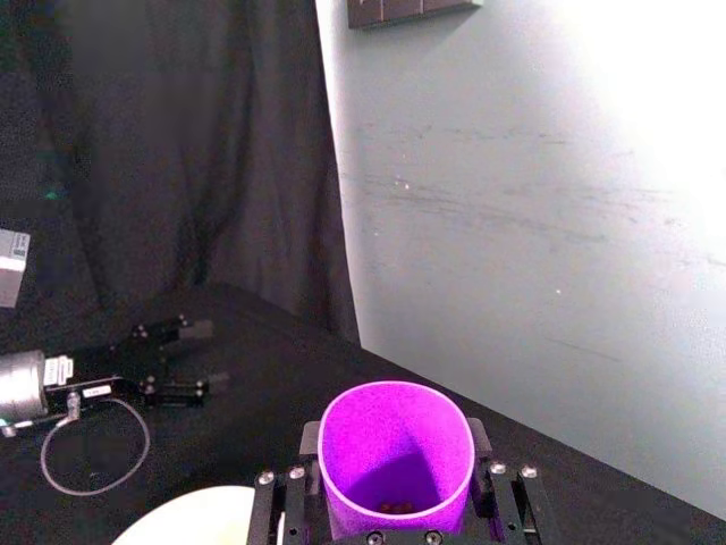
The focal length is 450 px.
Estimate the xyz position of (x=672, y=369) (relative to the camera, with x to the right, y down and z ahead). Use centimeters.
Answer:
(44.4, 13.8, 63.3)

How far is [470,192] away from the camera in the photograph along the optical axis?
78.4 centimetres

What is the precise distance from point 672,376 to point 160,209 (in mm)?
889

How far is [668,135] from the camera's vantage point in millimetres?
561

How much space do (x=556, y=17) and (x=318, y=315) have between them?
69.9 centimetres

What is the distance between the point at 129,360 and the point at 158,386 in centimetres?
4.2

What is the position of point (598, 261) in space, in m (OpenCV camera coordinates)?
(0.353, -0.017, 0.664)

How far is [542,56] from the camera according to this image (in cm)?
64.0

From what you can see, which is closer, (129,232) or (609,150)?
(609,150)

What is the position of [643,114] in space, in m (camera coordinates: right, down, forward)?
(0.364, -0.206, 0.573)

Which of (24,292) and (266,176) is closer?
(24,292)

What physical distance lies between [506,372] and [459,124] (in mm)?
461

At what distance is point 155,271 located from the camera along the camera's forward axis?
865 mm

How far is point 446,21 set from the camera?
731 mm

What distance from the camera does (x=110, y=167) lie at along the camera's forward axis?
0.764 metres

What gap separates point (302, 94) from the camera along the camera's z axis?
2.909 feet

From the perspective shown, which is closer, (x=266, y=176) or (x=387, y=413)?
(x=387, y=413)

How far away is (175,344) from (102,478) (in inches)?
10.27

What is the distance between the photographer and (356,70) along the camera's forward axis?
0.895 m

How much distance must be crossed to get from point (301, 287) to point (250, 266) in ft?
0.398

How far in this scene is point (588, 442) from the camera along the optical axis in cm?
75.9

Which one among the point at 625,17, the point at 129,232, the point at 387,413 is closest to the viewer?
the point at 387,413

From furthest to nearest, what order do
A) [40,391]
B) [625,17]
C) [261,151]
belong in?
[261,151] > [625,17] > [40,391]
